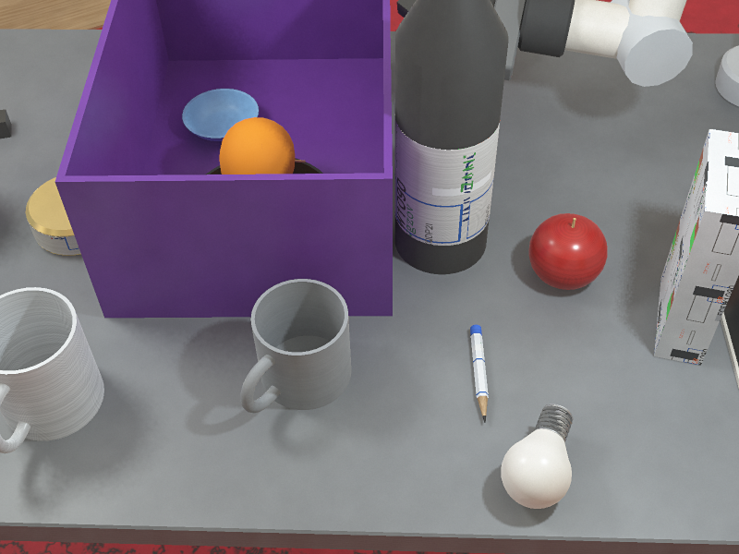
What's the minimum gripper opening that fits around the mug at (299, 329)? Approximately 3.0 inches.
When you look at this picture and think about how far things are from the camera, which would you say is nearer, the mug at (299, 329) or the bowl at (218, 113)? The mug.
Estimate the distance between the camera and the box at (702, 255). Approximately 28.9 inches.
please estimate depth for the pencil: Approximately 32.4 inches.
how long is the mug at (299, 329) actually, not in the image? Approximately 4.2 inches.
